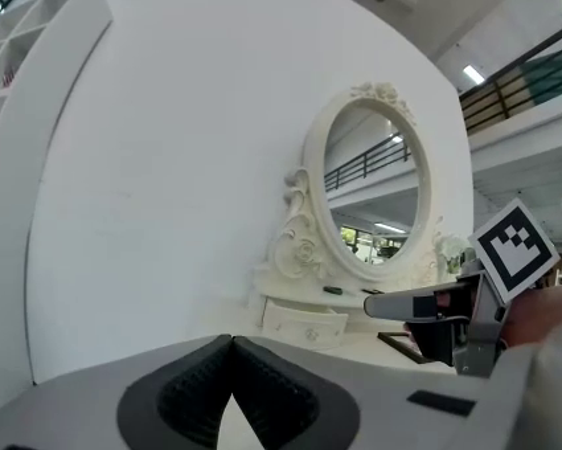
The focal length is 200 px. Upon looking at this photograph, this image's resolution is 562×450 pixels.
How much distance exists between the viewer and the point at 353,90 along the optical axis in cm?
65.3

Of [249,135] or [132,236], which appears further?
[249,135]

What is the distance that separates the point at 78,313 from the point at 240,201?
66.4 centimetres

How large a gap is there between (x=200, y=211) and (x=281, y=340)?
40.5 cm

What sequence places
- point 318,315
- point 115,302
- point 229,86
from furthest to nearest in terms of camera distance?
point 229,86 → point 115,302 → point 318,315

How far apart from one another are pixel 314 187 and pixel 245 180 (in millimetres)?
200

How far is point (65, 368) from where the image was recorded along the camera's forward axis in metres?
0.352

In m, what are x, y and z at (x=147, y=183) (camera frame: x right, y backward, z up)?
(-0.394, -0.508, 0.135)

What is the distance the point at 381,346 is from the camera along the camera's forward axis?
1.429 ft

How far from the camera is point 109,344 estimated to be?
423mm

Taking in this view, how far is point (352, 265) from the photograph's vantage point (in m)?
0.589

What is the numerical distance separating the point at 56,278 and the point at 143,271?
1.173ft

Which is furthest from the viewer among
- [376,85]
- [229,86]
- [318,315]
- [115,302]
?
[376,85]

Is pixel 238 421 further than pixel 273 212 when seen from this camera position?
No

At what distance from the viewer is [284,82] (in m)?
0.652

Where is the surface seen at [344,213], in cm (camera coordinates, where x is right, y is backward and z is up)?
(20.5, -66.0, 3.7)

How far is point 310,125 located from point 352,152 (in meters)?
0.172

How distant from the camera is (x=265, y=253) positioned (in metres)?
0.584

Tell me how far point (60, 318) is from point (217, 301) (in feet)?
1.945

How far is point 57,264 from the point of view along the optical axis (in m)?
0.394

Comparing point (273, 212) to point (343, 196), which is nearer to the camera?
point (273, 212)

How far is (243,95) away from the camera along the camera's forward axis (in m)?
0.610

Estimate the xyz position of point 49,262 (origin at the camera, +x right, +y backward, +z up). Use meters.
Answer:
(-0.771, -0.383, -0.119)
